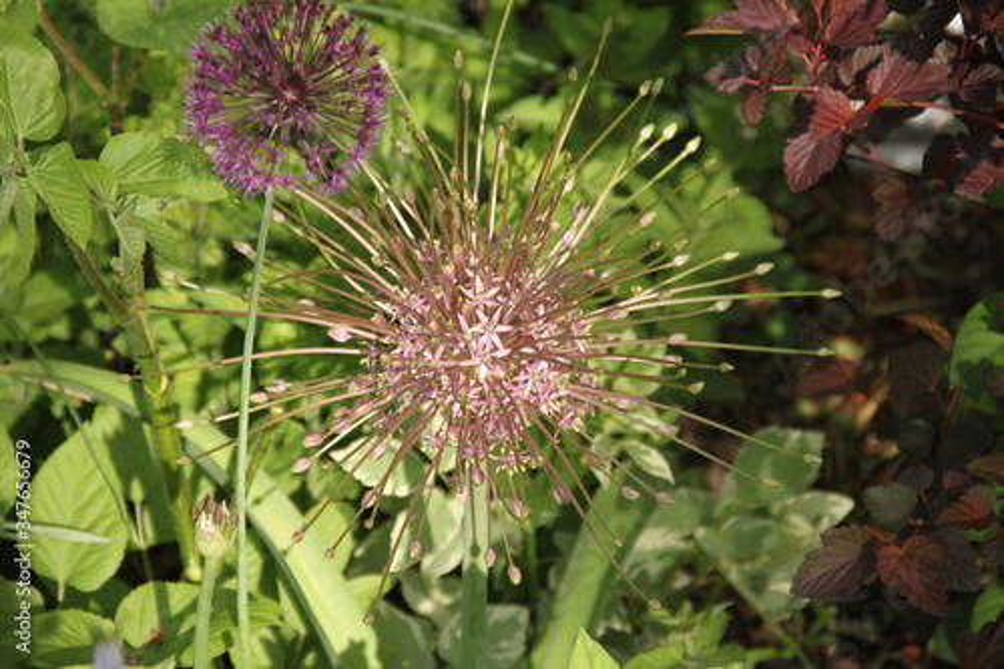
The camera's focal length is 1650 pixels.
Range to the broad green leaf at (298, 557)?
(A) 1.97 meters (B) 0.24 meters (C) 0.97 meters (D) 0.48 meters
(C) 0.97 meters
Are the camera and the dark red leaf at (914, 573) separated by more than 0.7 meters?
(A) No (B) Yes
(B) Yes
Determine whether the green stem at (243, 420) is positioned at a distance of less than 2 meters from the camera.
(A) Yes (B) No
(A) Yes
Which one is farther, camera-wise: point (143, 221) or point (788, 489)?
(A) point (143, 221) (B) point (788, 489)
(B) point (788, 489)
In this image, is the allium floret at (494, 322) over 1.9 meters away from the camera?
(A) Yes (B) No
(B) No
